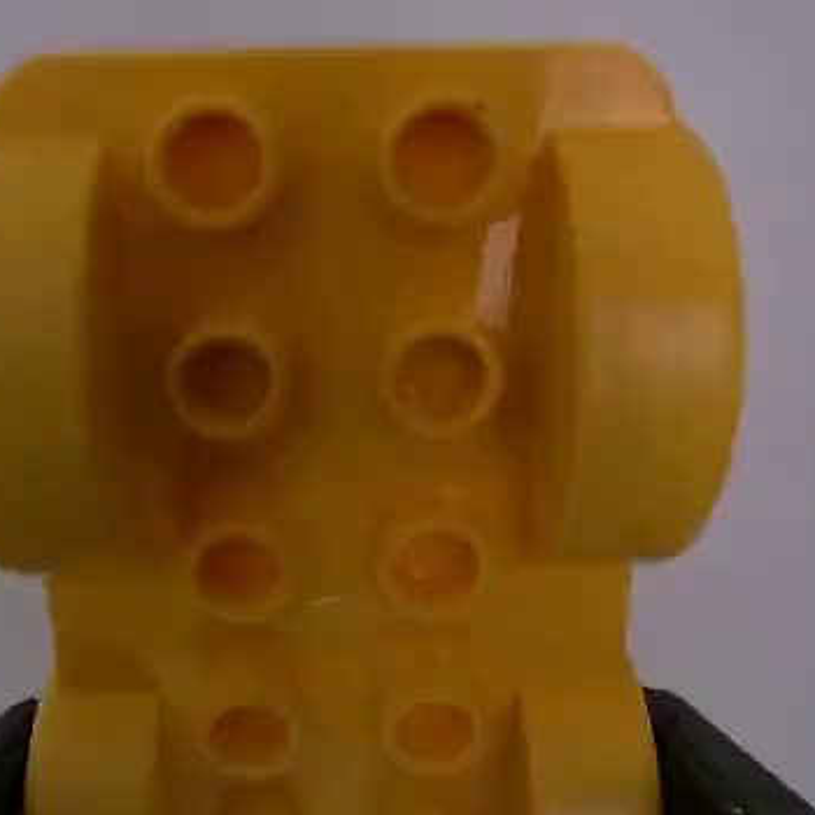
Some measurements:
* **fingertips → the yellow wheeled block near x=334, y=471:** 3.7 cm
